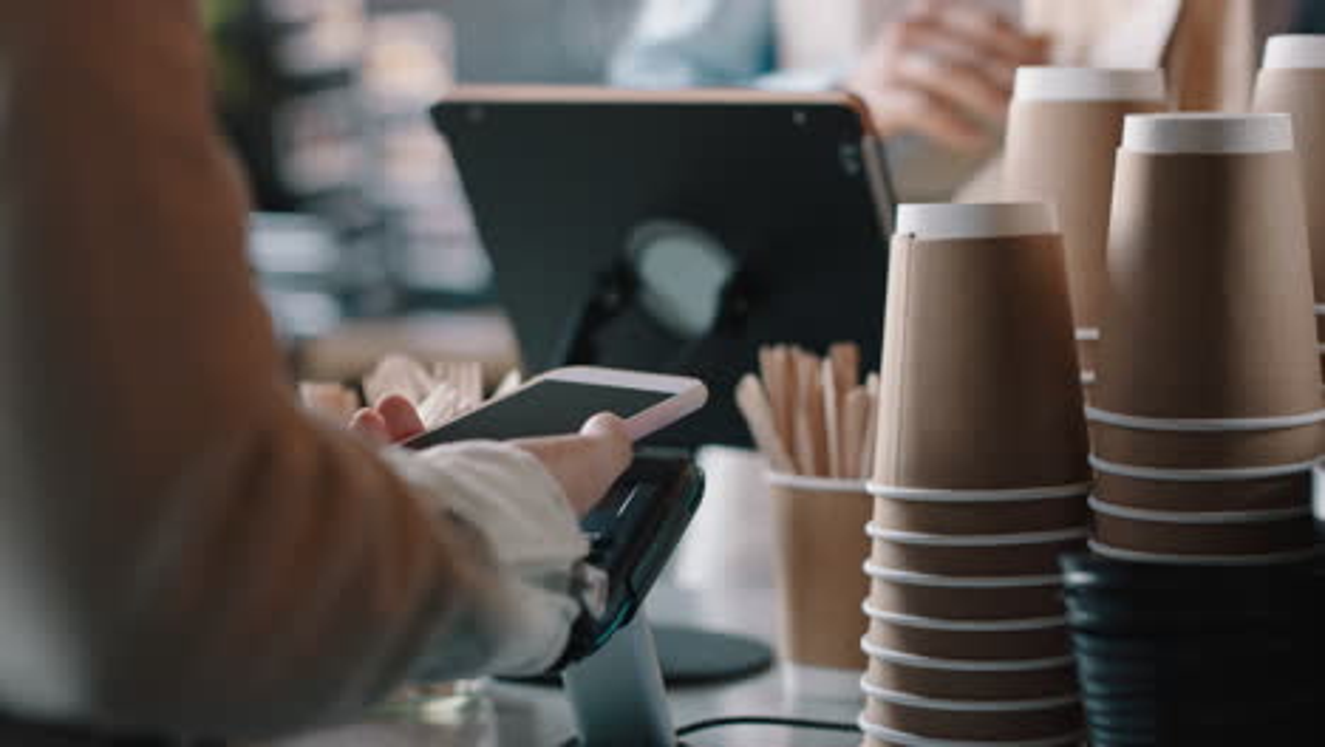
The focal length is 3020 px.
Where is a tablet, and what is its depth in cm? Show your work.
Position in the image: (678, 224)
Endpoints: (468, 190), (881, 264)
Size in the image = sqrt((881 - 468)**2 + (264 - 190)**2) = 420 px
Real size ~ 22.5 cm
Depth = focal length * real size / size in the image = 3020 * 22.5 / 420 = 161.8 cm
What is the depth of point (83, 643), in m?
0.938
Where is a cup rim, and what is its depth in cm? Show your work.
Position in the image: (978, 493)
Endpoints: (870, 493), (1091, 488)
Size in the image = sqrt((1091 - 870)**2 + (493 - 488)**2) = 221 px
Real size ~ 8.8 cm
Depth = focal length * real size / size in the image = 3020 * 8.8 / 221 = 120.3 cm
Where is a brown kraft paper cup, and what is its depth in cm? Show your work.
Position in the image: (978, 357)
Endpoints: (969, 205), (986, 488)
Size in the image = sqrt((986 - 969)**2 + (488 - 205)**2) = 284 px
Real size ~ 11.3 cm
Depth = focal length * real size / size in the image = 3020 * 11.3 / 284 = 120.2 cm
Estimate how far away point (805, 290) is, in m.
1.604
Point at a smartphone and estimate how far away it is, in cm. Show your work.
Position in the image: (576, 406)
Endpoints: (406, 442), (706, 389)
Size in the image = sqrt((706 - 406)**2 + (442 - 389)**2) = 305 px
Real size ~ 12.8 cm
Depth = focal length * real size / size in the image = 3020 * 12.8 / 305 = 126.7 cm
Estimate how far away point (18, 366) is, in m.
0.932
